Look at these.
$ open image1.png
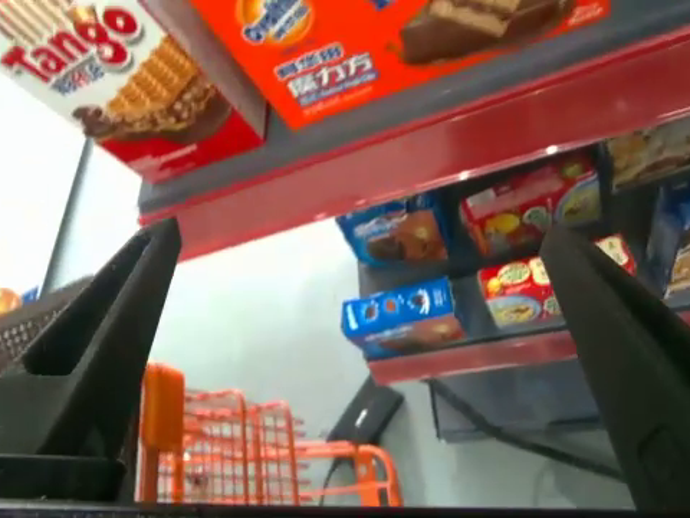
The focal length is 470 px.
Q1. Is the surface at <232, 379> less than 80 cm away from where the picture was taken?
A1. No.

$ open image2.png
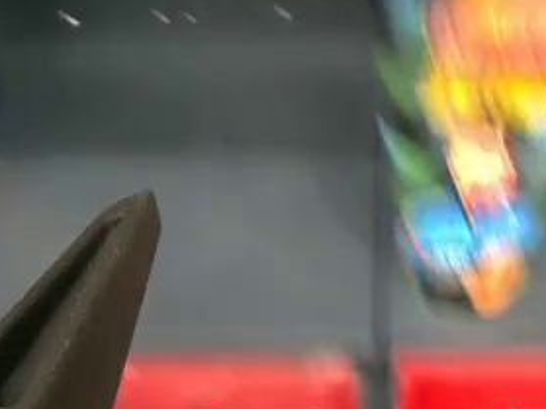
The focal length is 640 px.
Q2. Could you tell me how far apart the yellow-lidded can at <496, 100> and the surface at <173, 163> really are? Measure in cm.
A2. 21.8

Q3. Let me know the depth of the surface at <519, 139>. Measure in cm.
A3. 25.5

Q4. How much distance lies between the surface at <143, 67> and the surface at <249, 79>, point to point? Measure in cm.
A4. 8.1

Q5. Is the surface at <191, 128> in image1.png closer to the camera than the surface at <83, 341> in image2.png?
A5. No.

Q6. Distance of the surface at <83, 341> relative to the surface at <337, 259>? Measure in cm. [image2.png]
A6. 25.4

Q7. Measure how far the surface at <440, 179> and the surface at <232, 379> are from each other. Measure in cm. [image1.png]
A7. 123.5

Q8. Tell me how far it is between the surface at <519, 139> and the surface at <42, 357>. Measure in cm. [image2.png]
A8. 21.8

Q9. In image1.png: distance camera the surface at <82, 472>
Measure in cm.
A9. 6.7

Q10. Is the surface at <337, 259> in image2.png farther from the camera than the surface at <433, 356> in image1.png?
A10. No.

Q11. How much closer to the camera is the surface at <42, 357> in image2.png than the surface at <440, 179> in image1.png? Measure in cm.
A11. 20.8

